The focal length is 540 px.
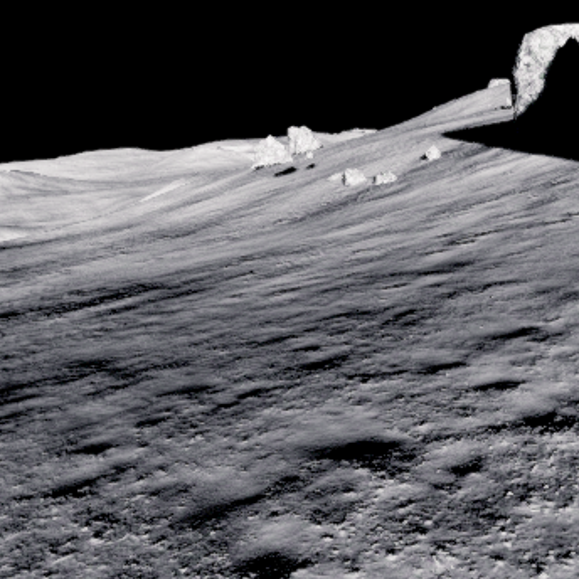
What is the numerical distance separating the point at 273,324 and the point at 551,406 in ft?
24.4

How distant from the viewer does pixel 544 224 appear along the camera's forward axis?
16557 millimetres

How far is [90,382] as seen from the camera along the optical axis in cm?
1165

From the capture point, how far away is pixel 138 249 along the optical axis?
42.6 m

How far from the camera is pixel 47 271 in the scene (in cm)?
4108

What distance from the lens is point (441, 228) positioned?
20.4m

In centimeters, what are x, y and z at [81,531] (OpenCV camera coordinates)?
(-215, 252, 624)

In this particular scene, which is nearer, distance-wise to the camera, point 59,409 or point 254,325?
point 59,409

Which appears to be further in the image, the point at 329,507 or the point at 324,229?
the point at 324,229

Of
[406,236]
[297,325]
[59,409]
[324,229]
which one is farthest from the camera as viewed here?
[324,229]

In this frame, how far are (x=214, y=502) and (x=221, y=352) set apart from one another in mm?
5576

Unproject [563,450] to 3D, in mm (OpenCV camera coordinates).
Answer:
(2988, 1732, 5761)

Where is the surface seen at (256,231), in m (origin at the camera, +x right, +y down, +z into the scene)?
(-2.05, -4.01, 36.21)

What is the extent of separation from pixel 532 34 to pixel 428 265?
23276 millimetres

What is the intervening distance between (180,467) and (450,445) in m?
3.35

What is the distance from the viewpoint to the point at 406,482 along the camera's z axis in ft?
19.1

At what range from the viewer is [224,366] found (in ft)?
35.2

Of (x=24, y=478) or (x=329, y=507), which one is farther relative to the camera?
(x=24, y=478)

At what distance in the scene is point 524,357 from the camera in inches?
320

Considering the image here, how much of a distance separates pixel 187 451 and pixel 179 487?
0.87 meters

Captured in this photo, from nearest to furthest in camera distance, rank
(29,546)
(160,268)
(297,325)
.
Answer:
(29,546), (297,325), (160,268)

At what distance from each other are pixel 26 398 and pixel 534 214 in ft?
52.8

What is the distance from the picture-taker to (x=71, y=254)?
49.9 meters
